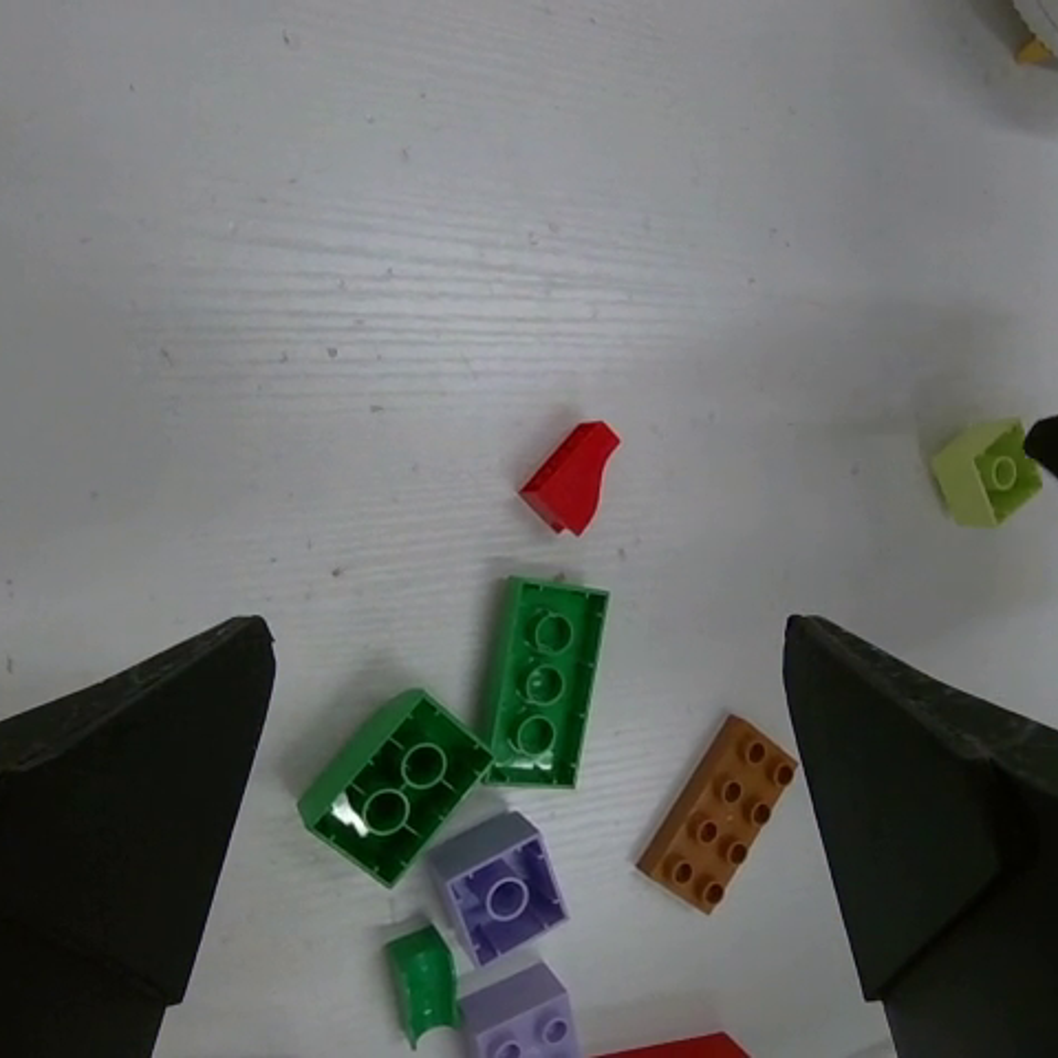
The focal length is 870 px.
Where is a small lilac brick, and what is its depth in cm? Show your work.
Location: (492, 871)
Edge pixels: (472, 830), (528, 942)
Size in the image = √((528 − 472)² + (942 − 830)²) = 125 px
Actual size ≈ 3.7 cm
Depth = focal length × actual size / size in the image = 870 × 3.7 / 125 = 25.8 cm
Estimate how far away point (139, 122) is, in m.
0.220
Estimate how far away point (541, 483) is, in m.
0.261
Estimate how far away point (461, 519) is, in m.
0.263
